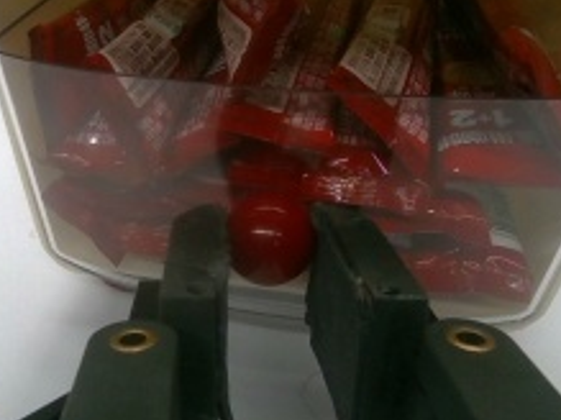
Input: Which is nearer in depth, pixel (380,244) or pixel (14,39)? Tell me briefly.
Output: Pixel (380,244).
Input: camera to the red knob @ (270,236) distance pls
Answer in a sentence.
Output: That's 8.8 centimeters.
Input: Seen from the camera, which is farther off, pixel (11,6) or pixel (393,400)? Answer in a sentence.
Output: I'd go with pixel (11,6).
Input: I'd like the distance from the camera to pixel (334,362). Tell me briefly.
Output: 8.4 centimeters or so.
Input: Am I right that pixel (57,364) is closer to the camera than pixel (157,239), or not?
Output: No.
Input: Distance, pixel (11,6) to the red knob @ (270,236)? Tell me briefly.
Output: roughly 7.2 centimeters
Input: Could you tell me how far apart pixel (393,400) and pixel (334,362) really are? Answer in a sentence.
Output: That's roughly 1.0 centimeters.
